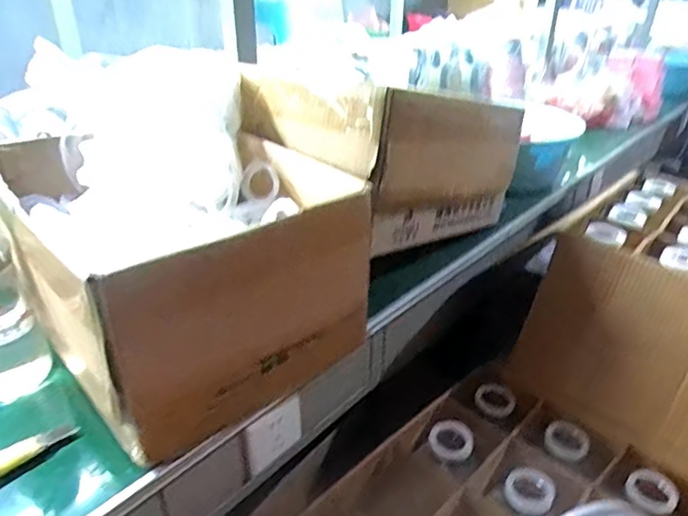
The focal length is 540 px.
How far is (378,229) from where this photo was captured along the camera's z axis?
678mm

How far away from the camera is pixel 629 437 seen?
2.423 ft

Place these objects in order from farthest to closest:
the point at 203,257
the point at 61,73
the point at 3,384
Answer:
the point at 61,73
the point at 3,384
the point at 203,257

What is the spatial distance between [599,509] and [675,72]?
2197mm

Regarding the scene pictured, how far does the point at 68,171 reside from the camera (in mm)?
676

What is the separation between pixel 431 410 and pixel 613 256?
0.33 meters

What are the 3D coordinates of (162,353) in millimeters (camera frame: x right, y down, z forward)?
(-152, 80, 455)

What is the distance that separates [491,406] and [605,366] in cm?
17.0

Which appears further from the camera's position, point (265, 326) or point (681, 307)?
point (681, 307)

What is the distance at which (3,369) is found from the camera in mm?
608

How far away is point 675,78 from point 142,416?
87.81 inches

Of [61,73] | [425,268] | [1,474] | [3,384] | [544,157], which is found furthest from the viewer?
[544,157]

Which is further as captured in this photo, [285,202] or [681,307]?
[681,307]

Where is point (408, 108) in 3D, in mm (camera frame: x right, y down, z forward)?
(79, -184, 660)

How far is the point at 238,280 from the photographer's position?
472 millimetres

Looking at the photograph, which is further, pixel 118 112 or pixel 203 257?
pixel 118 112

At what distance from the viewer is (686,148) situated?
6.853 ft

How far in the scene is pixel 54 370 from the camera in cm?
60.4

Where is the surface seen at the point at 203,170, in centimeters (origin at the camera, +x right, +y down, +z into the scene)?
(-23.4, -14.6, 90.7)

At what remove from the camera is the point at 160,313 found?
434 millimetres

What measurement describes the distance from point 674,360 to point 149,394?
2.140ft

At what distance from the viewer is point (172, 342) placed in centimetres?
45.6

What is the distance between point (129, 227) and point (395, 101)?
1.350 feet
